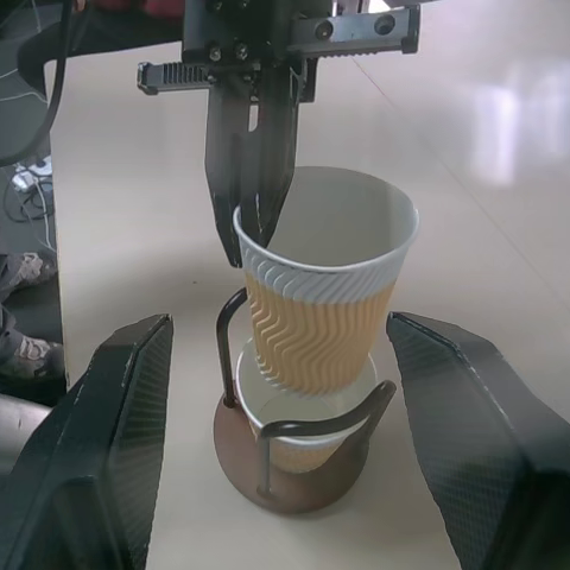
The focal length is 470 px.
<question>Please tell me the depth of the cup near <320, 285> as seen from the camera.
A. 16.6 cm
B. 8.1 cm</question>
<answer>A</answer>
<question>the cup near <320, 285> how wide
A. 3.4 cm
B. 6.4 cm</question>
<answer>B</answer>
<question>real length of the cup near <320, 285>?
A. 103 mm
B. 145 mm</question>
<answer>A</answer>
